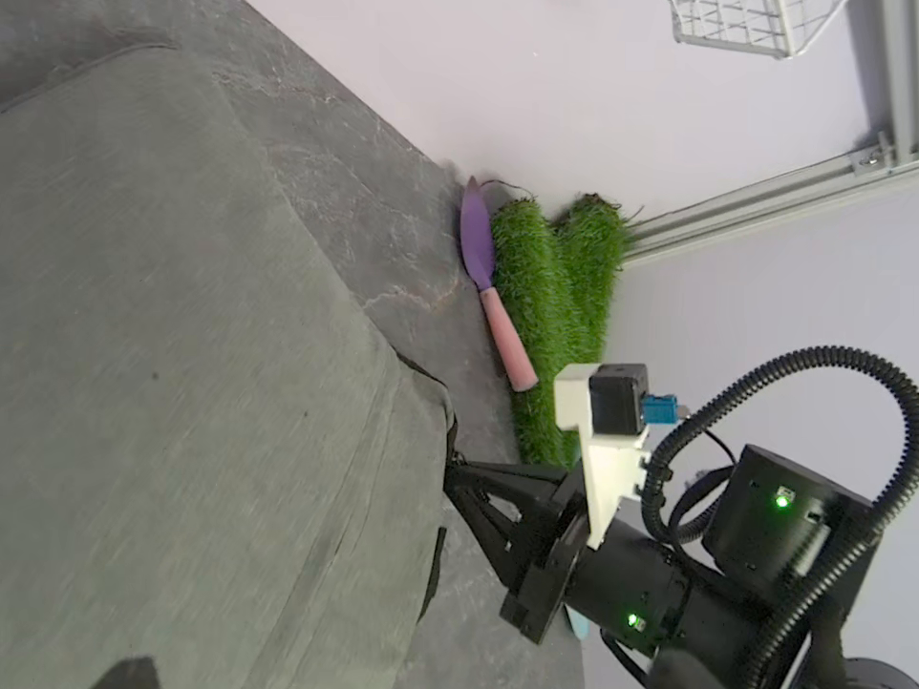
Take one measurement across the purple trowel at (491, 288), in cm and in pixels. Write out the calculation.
Physical size ≈ 19.5 cm
Edge pixels: (463, 196), (522, 390)
Size in the image = √((522 − 463)² + (390 − 196)²) = 203 px
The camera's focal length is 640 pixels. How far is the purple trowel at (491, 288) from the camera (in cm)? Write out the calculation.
Depth = focal length × physical size / size in the image = 640 × 19.5 / 203 = 61.5 cm
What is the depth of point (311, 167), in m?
0.49
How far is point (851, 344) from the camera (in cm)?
67.3
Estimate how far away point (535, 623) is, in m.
0.33
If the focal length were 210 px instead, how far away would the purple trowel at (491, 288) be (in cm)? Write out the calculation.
Depth = focal length × physical size / size in the image = 210 × 19.5 / 203 = 20.2 cm
